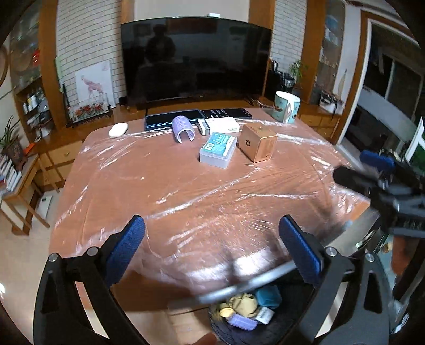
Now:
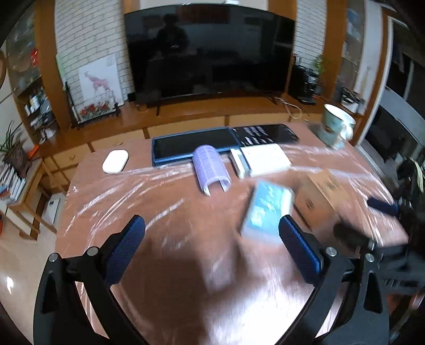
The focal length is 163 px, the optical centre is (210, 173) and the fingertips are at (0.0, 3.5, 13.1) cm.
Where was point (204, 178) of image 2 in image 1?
[177, 130]
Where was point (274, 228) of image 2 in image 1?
[220, 152]
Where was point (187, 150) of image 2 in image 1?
[169, 120]
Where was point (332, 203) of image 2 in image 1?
[260, 137]
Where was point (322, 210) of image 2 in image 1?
[256, 143]
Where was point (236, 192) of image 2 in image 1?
[199, 141]
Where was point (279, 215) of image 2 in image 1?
[224, 146]
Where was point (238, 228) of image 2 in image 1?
[198, 158]
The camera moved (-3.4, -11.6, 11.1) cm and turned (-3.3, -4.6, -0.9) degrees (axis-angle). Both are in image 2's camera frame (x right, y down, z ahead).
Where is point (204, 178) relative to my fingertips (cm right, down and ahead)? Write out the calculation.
Match in image 1: (177, 130)
Lens distortion: small
With the camera's turn undone = (177, 130) rotated by (3.3, 4.6, 0.9) degrees = (191, 120)
Disparity in y = 120 - 178 = -58 px
Pixels from centre = 120 - 173 = -53 px
Depth = (focal length * move down - pixels from centre * move ahead) / disparity = (163 * (-11.6) - (-53) * 11.1) / (-58) = (-1890.8 - (-588.3)) / (-58) = -1302.5 / (-58) = 22.5 cm
Right of the camera = (x - centre x) * depth / focal length = (204 - 210) * 22.5 / 163 = -0.8 cm
Down from the camera = (y - centre y) * depth / focal length = (178 - 173) * 22.5 / 163 = 0.7 cm
From the fingertips = (right, down, depth) - fingertips = (-0.8, 0.7, 22.5) - (0.0, 3.5, 13.1) = (-0.8, -2.8, 9.4) cm
Would closing now pinch that exact spot? no
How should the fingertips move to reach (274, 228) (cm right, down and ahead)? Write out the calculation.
Match in image 1: (220, 152)
Lens distortion: small
With the camera's turn undone = (220, 152) rotated by (3.3, 4.6, 0.9) degrees = (234, 142)
Disparity in y = 142 - 228 = -86 px
Pixels from centre = 142 - 173 = -31 px
Depth = (focal length * move down - pixels from centre * move ahead) / disparity = (163 * (-11.6) - (-31) * 11.1) / (-86) = (-1890.8 - (-344.1)) / (-86) = -1546.7 / (-86) = 18.0 cm
Right of the camera ~ 7.7 cm
Down from the camera ~ 6.7 cm
From the fingertips = (right, down, depth) - fingertips = (7.7, 6.7, 18.0) - (0.0, 3.5, 13.1) = (7.7, 3.2, 4.9) cm
Would closing now pinch that exact spot? no
